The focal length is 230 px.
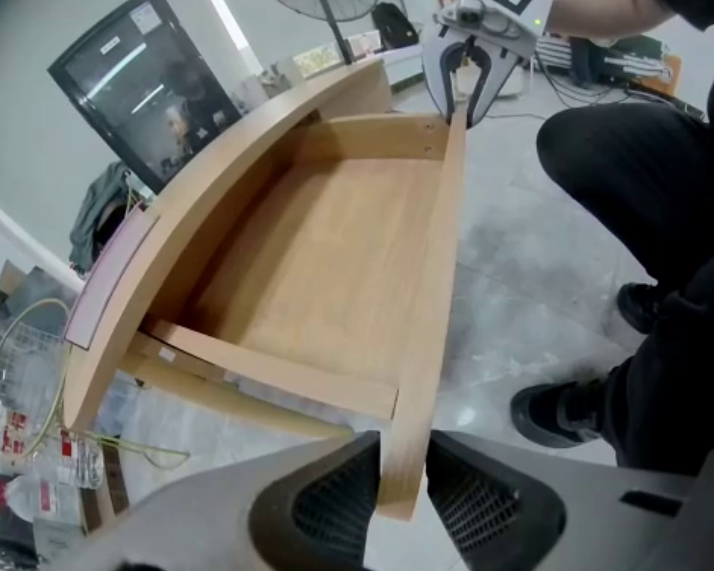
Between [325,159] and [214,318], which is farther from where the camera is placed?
[325,159]

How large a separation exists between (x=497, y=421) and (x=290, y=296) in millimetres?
439

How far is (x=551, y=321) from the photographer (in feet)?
1.30

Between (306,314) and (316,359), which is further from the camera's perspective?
(306,314)

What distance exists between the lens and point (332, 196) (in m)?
0.26

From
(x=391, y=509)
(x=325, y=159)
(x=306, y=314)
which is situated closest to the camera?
(x=391, y=509)

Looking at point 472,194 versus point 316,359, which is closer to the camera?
point 316,359

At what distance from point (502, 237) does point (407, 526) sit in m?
0.75

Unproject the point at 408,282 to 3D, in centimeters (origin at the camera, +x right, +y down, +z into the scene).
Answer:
(3.9, -0.3, 17.4)

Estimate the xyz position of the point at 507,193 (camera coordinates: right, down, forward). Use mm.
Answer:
(489, -332, 656)

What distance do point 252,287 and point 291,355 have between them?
0.285 feet

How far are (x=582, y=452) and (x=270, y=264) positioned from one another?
0.61m

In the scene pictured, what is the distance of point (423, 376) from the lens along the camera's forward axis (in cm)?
9.0

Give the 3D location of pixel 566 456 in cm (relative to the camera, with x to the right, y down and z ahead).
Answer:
(39.8, 32.7, 25.0)

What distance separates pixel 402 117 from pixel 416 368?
12.26 inches

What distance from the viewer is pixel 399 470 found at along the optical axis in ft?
0.24

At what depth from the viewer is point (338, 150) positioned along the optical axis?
337 millimetres

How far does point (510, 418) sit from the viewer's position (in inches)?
13.07

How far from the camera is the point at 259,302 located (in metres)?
0.20

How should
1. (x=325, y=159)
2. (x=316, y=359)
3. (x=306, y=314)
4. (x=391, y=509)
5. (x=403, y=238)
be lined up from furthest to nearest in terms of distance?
(x=325, y=159)
(x=403, y=238)
(x=306, y=314)
(x=316, y=359)
(x=391, y=509)

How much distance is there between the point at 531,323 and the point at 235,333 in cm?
54.4

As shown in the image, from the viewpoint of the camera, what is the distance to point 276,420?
1.004 ft

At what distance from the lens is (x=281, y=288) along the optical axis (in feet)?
0.66
